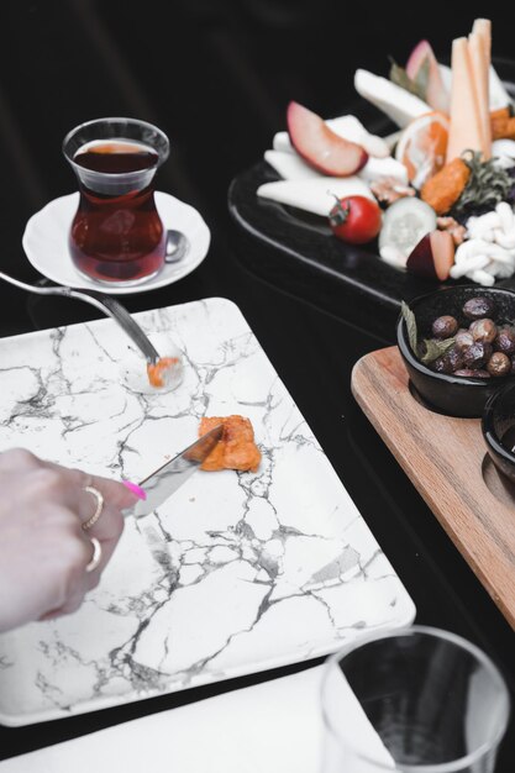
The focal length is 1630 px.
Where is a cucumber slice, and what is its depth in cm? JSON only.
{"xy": [405, 225], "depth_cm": 96.3}
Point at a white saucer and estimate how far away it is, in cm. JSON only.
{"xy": [59, 258], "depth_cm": 93.7}
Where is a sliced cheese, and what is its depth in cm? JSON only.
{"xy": [485, 75], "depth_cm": 103.8}
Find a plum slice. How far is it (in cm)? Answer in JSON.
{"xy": [322, 143], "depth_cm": 102.0}
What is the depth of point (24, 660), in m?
0.717
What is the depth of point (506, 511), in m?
0.785
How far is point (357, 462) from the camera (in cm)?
82.9
